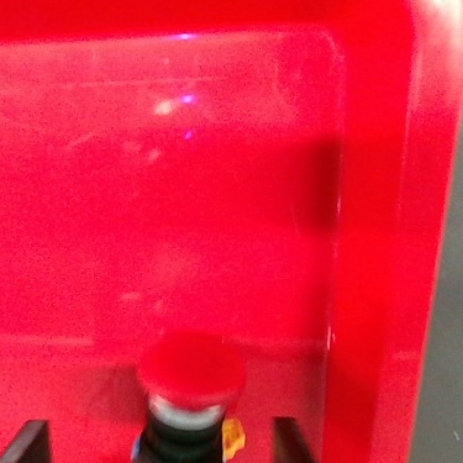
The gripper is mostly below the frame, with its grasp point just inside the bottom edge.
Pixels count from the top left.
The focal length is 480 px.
Query: Camera view: the red tray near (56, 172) left or right of the gripper?
Result: Left.
Query: Guess how far the red tray is from the lens.
Result: About 0.165 m.
Query: How much higher or lower than the tool line is the red tray, as seen by the wrist camera?
Result: 0.098 m up.
